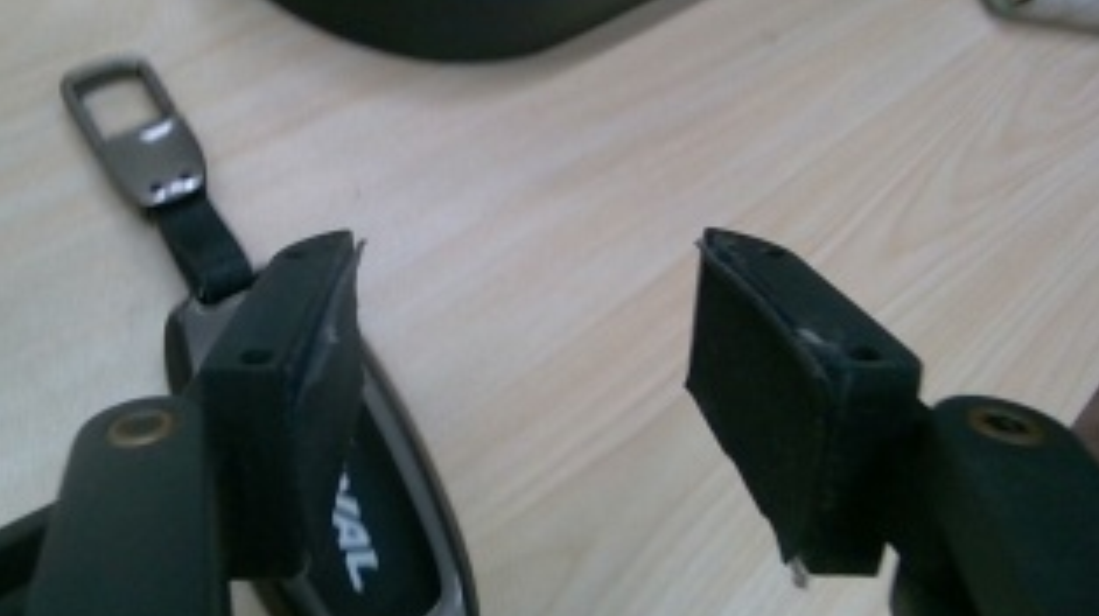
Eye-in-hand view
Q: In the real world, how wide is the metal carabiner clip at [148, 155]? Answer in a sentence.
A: The metal carabiner clip at [148, 155] is approximately 2.2 centimeters in width.
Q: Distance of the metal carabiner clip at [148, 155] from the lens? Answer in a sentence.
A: From the lens, the metal carabiner clip at [148, 155] is about 16.9 centimeters away.
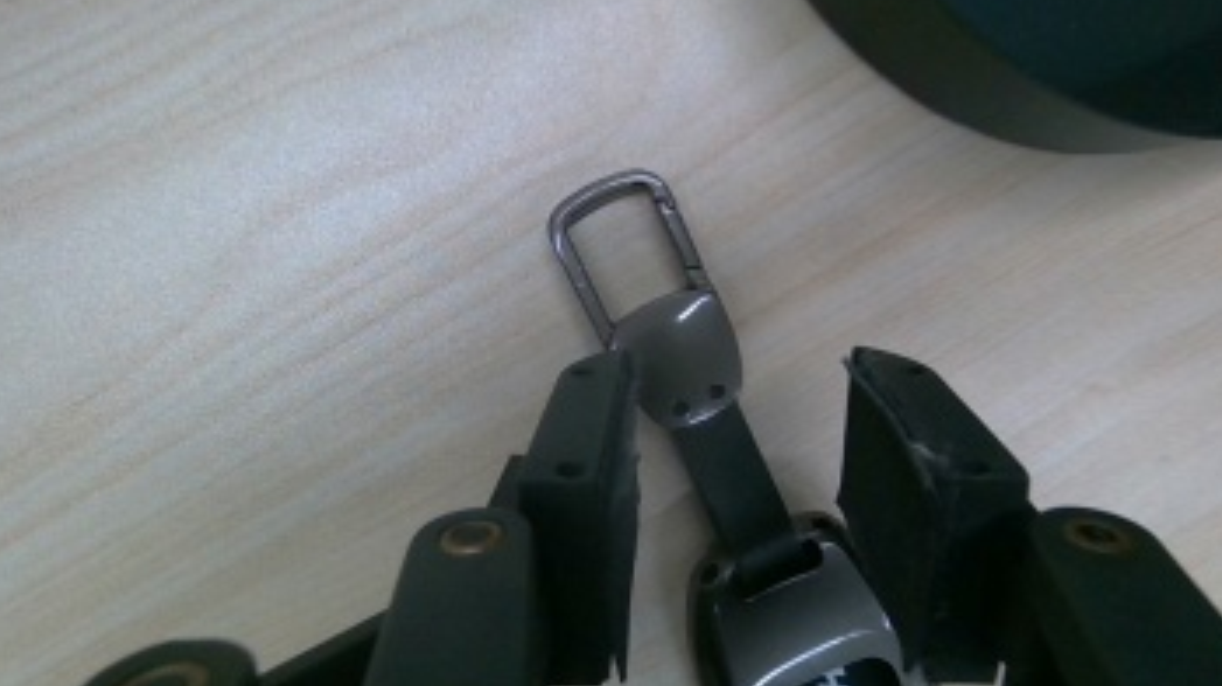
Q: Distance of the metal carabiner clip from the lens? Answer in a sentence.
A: From the lens, the metal carabiner clip is about 12.2 centimeters away.
